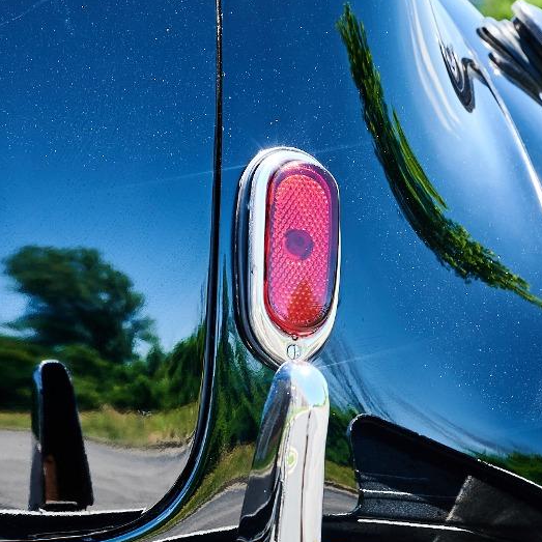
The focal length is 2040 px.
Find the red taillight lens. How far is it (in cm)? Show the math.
Position in the image: (301, 247)
Edges: (298, 336), (302, 162)
Apparent size = √((302 − 298)² + (336 − 162)²) = 174 px
True size ≈ 11.1 cm
Distance from the camera = focal length × true size ÷ apparent size = 2040 × 11.1 ÷ 174 = 130.1 cm
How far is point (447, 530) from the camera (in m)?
1.40
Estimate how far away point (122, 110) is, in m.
1.30
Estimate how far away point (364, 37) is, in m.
1.39
